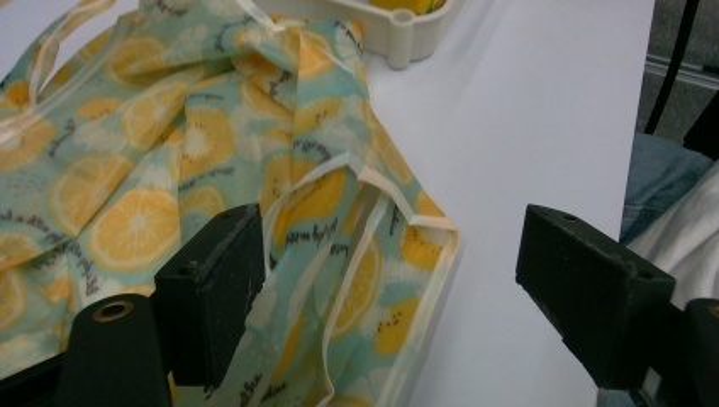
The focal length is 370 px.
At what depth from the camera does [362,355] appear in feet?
0.54

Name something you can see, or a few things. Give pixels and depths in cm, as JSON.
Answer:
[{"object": "tray", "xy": [399, 33], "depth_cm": 23.8}]

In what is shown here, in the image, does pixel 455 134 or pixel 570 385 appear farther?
pixel 455 134

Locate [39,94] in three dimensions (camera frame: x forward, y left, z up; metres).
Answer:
(0.219, 0.192, 0.066)

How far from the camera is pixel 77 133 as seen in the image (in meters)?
0.21

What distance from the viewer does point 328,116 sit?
0.17m

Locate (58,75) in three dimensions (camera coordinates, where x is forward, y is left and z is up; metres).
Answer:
(0.237, 0.196, 0.083)

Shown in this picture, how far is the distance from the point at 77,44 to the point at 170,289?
1.082 ft

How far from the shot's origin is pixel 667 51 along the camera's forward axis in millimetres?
1131

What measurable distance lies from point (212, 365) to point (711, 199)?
359mm

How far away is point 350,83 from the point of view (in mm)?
186

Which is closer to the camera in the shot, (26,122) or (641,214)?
(26,122)

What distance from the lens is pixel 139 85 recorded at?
23.8cm

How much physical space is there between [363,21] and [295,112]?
11.4 centimetres

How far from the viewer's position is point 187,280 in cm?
6.4

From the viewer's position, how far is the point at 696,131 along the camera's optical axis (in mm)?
457

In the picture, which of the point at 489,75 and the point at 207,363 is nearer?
the point at 207,363

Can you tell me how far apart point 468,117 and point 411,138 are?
0.140 ft
